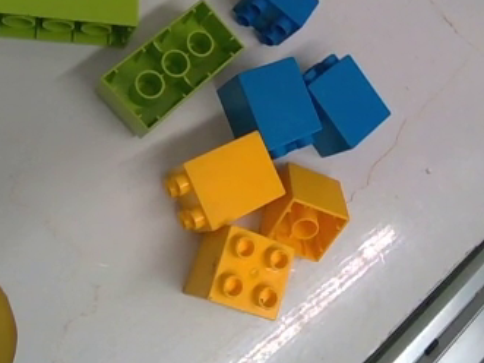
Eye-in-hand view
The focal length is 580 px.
distance camera the small blue brick at (x=277, y=6)
Round it.
11 in
how wide is the long green lego at (x=182, y=57), more than 0.5 in?
yes
How distant is the small blue brick at (x=277, y=6) from the green brick at (x=75, y=9)? Round it.
4 in
How far does the green brick at (x=75, y=9) lie from the point of view of this shot? Round it.
9 in
